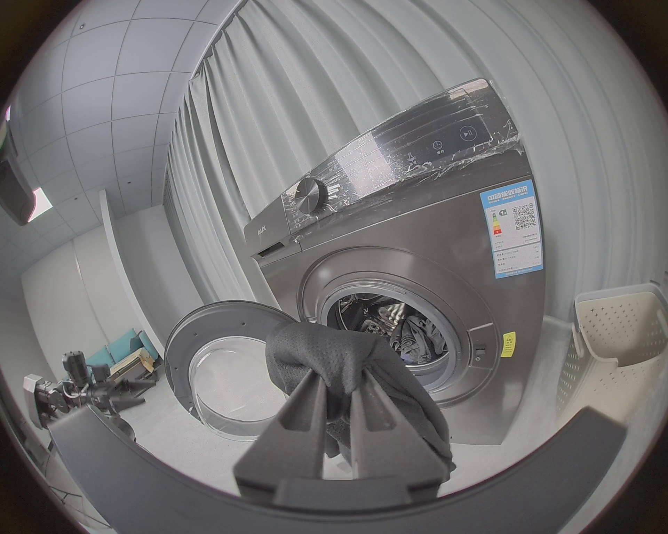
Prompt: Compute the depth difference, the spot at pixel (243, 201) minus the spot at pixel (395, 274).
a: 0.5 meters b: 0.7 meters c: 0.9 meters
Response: c

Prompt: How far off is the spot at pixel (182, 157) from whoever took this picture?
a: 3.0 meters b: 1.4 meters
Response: b

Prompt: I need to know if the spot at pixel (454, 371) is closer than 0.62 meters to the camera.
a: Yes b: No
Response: a

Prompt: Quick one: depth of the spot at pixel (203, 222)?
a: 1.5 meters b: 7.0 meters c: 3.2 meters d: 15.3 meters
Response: a

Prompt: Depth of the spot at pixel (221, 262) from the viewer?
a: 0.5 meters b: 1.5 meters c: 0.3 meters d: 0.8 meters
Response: b

